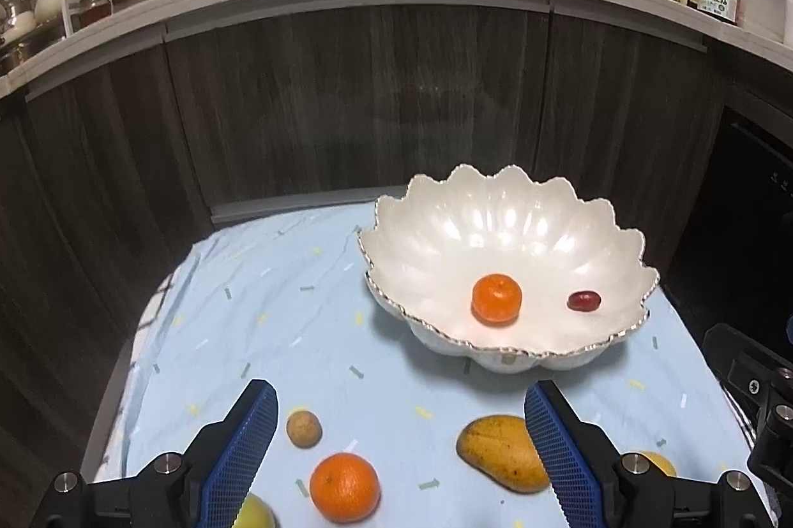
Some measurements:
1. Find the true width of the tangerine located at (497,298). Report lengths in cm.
It's about 4.5 centimetres across.
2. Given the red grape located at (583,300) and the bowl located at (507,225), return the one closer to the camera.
The red grape is closest.
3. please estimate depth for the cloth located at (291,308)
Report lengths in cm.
Roughly 38.1 centimetres from the viewpoint.
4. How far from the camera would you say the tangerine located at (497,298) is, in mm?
Roughly 334 millimetres from the viewpoint.
